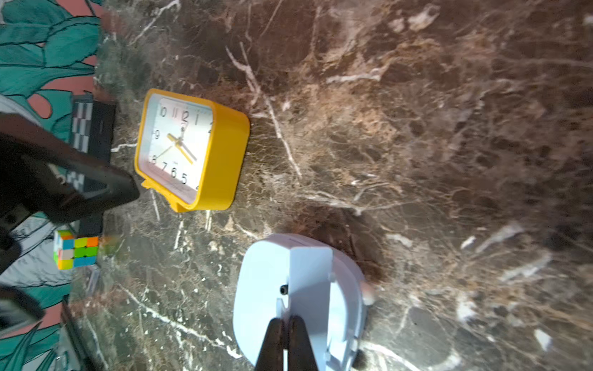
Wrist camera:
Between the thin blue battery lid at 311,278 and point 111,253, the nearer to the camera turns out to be the thin blue battery lid at 311,278.
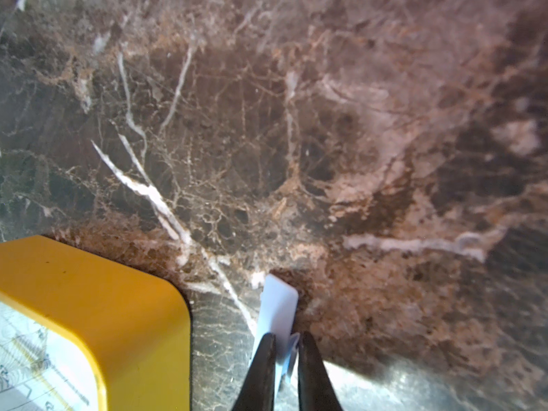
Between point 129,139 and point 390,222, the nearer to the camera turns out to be point 390,222.
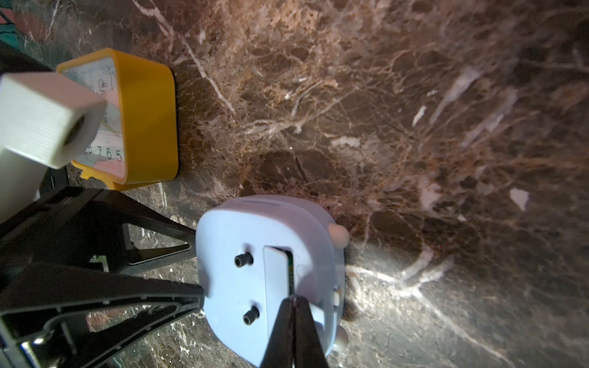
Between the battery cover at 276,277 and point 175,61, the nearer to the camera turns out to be the battery cover at 276,277.
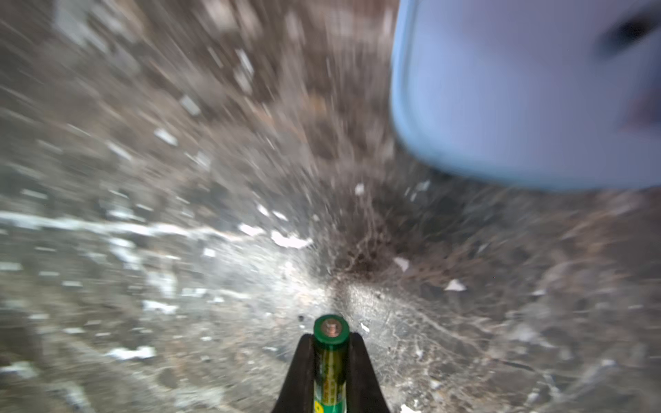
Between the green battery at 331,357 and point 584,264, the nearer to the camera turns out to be the green battery at 331,357.
